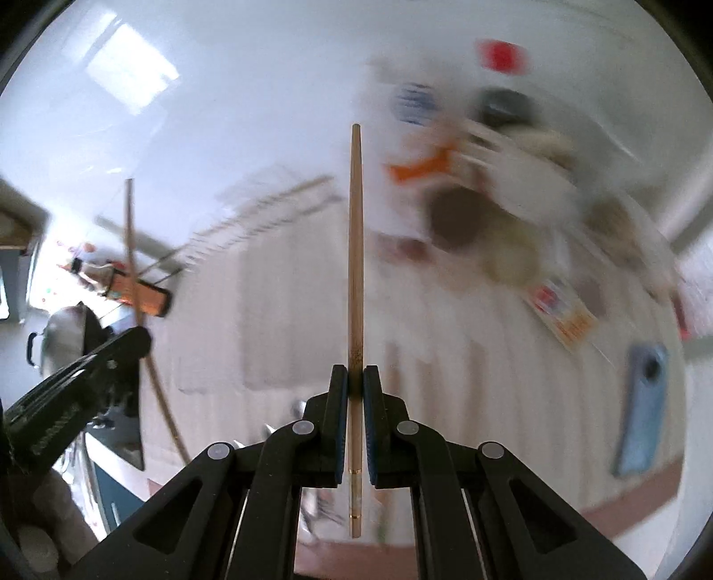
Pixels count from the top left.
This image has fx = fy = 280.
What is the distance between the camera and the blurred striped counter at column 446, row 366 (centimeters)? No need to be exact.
27 cm

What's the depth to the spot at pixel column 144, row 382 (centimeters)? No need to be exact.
45 cm

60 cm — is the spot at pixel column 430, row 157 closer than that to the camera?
Yep

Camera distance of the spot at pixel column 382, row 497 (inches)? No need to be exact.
10 in

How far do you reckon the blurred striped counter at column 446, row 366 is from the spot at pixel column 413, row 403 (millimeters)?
52 mm

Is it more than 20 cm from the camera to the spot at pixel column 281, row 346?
Yep

